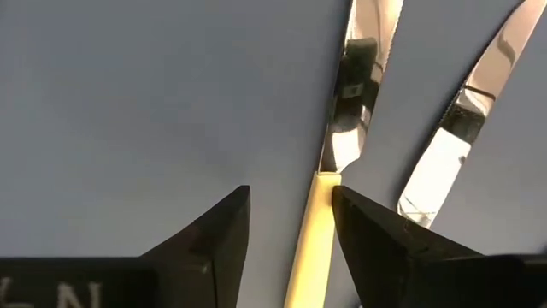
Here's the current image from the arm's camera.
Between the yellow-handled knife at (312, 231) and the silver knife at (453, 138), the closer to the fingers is the yellow-handled knife.
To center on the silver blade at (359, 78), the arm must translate right.
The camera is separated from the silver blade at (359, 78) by 8.5 centimetres.
